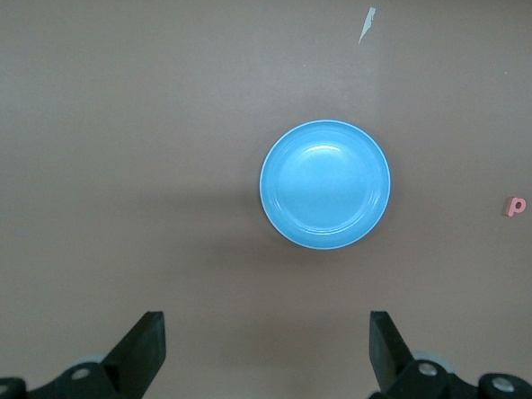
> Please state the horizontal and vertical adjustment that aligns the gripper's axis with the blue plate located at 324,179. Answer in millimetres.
right: 63 mm / up: 41 mm
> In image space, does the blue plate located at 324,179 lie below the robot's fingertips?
no
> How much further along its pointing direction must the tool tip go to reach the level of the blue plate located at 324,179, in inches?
about 15.0 in
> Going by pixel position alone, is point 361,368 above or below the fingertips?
below
